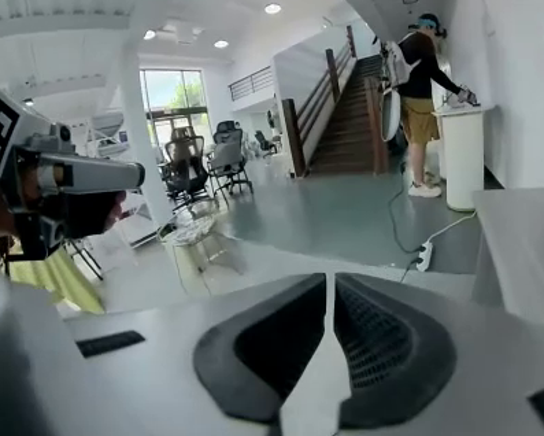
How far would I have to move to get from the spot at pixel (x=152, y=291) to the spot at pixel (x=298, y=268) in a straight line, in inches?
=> Around 57.5 inches.
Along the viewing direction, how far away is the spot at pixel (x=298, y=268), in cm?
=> Around 147.0 centimeters.
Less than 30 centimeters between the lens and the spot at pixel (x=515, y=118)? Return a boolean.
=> False
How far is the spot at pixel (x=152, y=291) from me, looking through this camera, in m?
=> Around 1.974 meters.
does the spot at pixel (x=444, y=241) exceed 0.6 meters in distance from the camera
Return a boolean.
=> True
